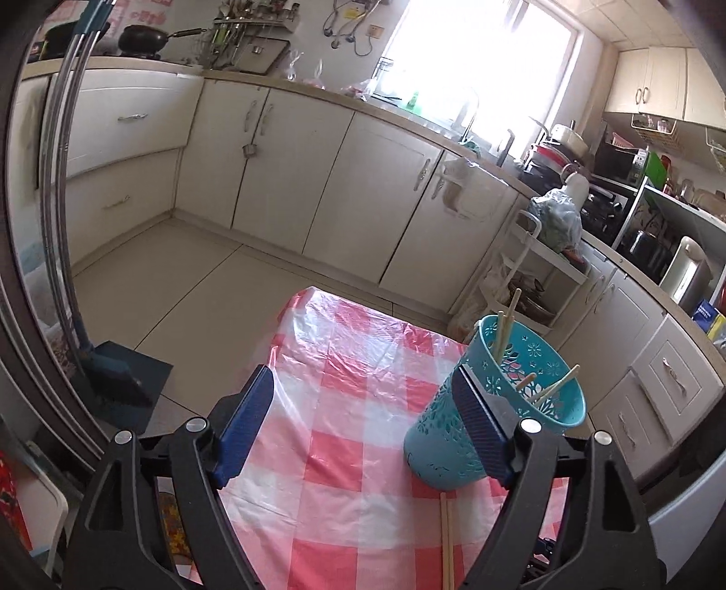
- how far is the surface at (561, 288) from the surface at (371, 401) in real life
[centimeters]
- That's roughly 114.2 centimetres.
- how far is the surface at (577, 415) from the surface at (287, 200) in real life
[centimeters]
- That's roughly 116.6 centimetres.
- how far is the surface at (279, 240) from the surface at (370, 55) in real life
[centimeters]
- That's roughly 116.3 centimetres.
